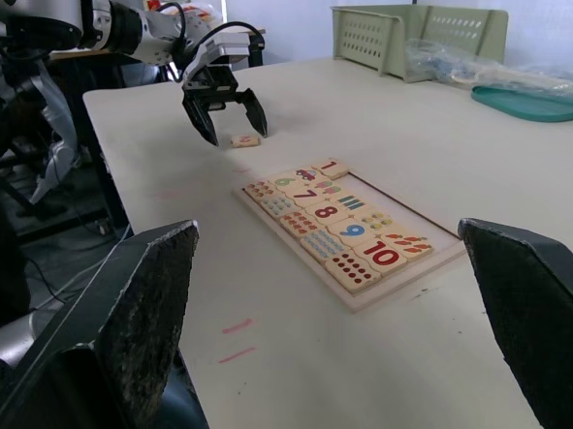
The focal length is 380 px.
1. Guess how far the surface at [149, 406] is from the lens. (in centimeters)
7.0 centimeters
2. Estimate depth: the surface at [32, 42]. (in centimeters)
37.8 centimeters
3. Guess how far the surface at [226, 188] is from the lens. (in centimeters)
40.6 centimeters
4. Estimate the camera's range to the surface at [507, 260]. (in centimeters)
7.7 centimeters
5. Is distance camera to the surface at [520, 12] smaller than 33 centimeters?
no
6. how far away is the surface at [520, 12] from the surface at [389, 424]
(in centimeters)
91.5 centimeters
